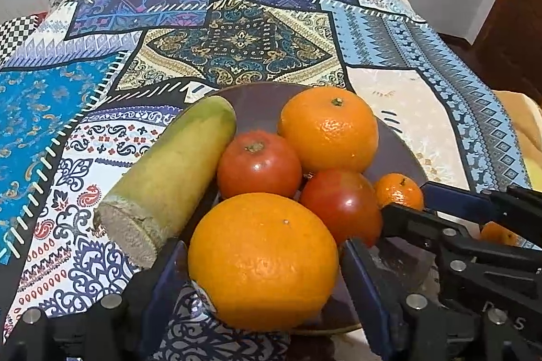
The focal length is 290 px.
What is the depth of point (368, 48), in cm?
33.4
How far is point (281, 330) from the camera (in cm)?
10.5
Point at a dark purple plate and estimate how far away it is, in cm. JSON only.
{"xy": [258, 104], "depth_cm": 22.7}
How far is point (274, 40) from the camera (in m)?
0.291
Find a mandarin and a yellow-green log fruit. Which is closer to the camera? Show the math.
Mandarin: at (330, 125), depth ≈ 16.8 cm
Yellow-green log fruit: at (146, 209), depth ≈ 10.8 cm
Comparison: 10.8 < 16.8
Closer: yellow-green log fruit
